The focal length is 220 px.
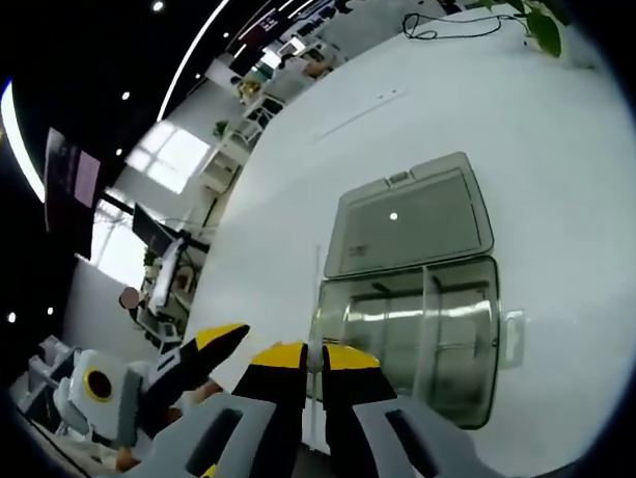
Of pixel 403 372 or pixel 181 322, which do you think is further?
pixel 181 322

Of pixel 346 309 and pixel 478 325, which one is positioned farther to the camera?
pixel 346 309

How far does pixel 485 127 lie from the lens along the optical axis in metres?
0.193

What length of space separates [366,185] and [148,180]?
16.891 feet

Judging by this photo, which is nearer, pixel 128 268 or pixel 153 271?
pixel 153 271

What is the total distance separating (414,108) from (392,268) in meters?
0.299

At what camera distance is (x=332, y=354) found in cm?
9.4

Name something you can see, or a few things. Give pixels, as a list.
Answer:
- long clear divider [316,304]

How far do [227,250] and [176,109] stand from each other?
576.8 cm

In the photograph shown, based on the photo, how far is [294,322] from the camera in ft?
0.922

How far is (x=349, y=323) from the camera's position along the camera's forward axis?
0.729 ft

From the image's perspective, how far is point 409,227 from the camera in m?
0.197

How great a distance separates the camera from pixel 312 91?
814 millimetres

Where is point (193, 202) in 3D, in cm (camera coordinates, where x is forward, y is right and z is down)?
(425.1, -274.1, -83.3)

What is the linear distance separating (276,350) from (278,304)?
236 millimetres

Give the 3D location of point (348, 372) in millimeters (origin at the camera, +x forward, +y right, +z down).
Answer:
(78, 13, 55)

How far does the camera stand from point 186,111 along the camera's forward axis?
414.3 cm

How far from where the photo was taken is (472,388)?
109mm
